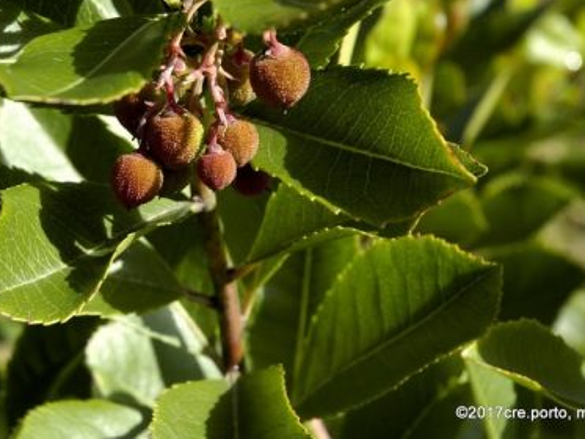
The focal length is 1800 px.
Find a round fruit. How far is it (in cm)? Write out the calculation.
Position in the image: (279, 76)
Edges: (250, 76), (309, 76)
Apparent span = 309 - 250 = 59 px
Physical span ≈ 1.1 cm
Depth = focal length × physical span / apparent span = 1800 × 1.1 / 59 = 33.6 cm
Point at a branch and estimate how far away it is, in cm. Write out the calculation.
Position in the image: (221, 284)
Edges: (201, 184), (237, 370)
Apparent span = √((237 - 201)² + (370 - 184)²) = 189 px
Physical span ≈ 4.4 cm
Depth = focal length × physical span / apparent span = 1800 × 4.4 / 189 = 41.9 cm
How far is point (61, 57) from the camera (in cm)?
33.6
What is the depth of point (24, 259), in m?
0.354
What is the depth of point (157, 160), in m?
0.344
